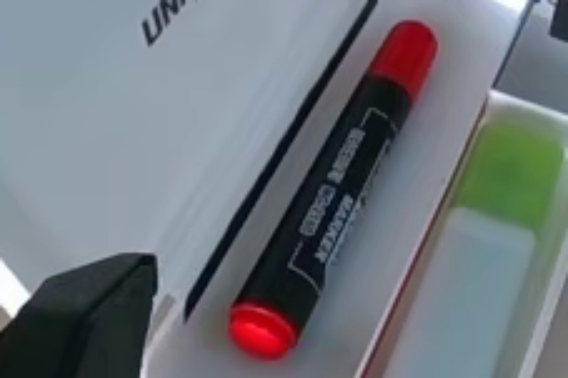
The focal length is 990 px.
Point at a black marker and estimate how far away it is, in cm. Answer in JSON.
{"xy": [346, 189], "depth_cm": 26.6}
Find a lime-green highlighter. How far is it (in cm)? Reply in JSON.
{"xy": [469, 299], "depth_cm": 25.9}
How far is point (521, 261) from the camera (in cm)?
26.7
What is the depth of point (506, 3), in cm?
33.1
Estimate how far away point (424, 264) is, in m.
0.268
